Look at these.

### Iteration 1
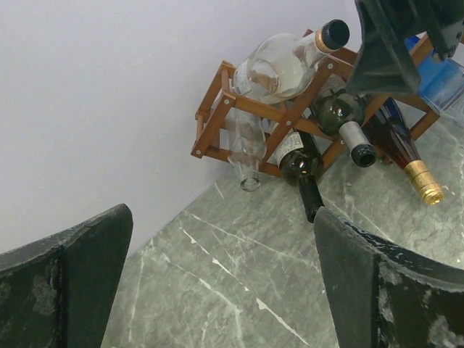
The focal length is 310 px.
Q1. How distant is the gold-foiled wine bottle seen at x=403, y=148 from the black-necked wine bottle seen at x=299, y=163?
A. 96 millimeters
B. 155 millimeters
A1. B


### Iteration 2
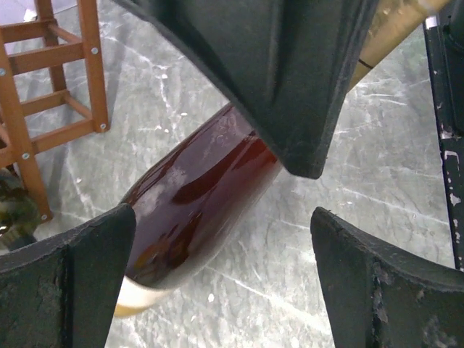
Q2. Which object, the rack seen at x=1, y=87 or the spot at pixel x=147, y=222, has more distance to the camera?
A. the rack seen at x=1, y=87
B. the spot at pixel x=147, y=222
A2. A

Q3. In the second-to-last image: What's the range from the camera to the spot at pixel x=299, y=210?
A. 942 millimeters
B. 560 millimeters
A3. B

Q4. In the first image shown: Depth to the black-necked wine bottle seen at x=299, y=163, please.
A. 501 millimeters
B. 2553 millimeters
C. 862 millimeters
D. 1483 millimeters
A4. A

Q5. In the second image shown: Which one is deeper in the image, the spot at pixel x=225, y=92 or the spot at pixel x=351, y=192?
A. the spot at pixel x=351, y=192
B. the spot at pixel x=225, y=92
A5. A

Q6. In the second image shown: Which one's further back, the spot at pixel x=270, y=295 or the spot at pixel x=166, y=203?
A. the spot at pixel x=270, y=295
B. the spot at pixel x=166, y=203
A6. A

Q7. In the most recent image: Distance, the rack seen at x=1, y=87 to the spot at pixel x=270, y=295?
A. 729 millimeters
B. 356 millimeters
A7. B

